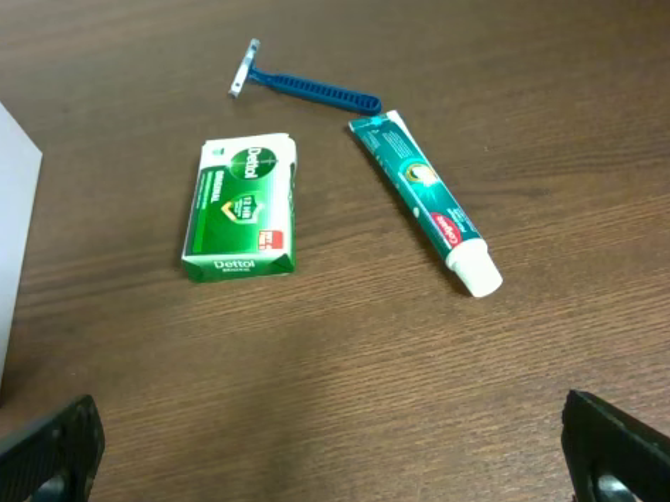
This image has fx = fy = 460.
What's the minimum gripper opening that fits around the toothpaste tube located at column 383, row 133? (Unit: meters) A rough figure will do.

0.02 m

